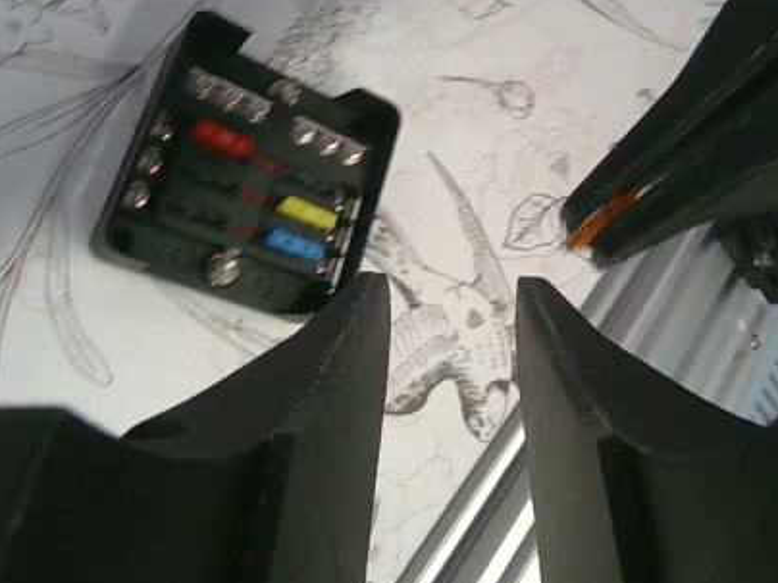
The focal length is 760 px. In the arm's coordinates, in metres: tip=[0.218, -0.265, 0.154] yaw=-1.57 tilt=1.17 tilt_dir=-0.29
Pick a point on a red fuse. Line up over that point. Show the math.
Red fuse: pixel (216, 137)
Going straight down, the gripper lands at: (209, 317)
Error right in the picture ≈ -0.011 m
Error up in the picture ≈ 0.057 m
Picture right, in the arm's axes = (cos(yaw), sin(yaw)) = (cos(-1.57), sin(-1.57)) = (0.001, -1.000)
Picture up, in the arm's axes = (-sin(yaw), cos(yaw)) = (1.000, 0.001)
Move = error right · picture right + error up · picture up = -0.011 · (0.001, -1.000) + 0.057 · (1.000, 0.001) = (0.057, 0.011) m
Goal = tip + move = (0.218, -0.265) + (0.057, 0.011) = (0.275, -0.254) m
Distance to move = √(0.057² + 0.011²) = 0.058 m
Lined up before the move (within 0.02 m)? 0.058 ≥ 0.02, so no
